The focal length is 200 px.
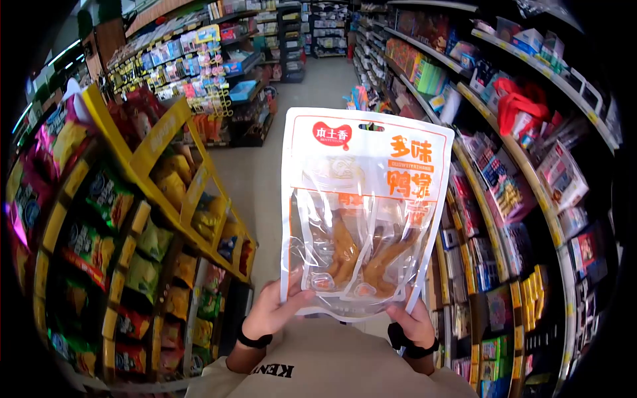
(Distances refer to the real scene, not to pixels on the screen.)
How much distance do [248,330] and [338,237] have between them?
0.628 ft

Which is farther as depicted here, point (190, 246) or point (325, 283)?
point (190, 246)

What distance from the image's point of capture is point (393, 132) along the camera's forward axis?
0.204 m

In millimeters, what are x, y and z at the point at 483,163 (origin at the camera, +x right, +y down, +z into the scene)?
(715, -138, 655)

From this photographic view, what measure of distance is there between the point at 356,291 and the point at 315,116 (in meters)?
0.213

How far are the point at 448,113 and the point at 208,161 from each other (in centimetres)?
126.6

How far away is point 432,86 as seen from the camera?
1170 millimetres

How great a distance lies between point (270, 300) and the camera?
23.0cm

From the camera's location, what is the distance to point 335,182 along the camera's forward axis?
21.2cm

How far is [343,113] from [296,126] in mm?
52

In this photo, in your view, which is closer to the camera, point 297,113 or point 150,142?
point 297,113

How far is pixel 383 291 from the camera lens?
0.771ft

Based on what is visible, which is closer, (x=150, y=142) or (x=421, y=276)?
(x=421, y=276)

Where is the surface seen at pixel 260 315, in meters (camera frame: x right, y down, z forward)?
(-0.076, 0.160, 0.229)

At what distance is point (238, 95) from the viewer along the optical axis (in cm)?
171.2

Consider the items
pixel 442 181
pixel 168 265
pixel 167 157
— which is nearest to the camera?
pixel 442 181

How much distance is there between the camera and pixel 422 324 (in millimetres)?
223

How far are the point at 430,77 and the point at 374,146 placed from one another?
145.5cm

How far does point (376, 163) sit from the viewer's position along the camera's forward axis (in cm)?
20.8

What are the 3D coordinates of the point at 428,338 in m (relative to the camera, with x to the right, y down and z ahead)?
(0.178, 0.229, 0.228)

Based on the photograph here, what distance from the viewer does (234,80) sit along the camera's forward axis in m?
1.722

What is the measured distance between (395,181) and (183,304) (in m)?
0.866

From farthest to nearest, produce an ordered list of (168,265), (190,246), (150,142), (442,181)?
(190,246) → (168,265) → (150,142) → (442,181)
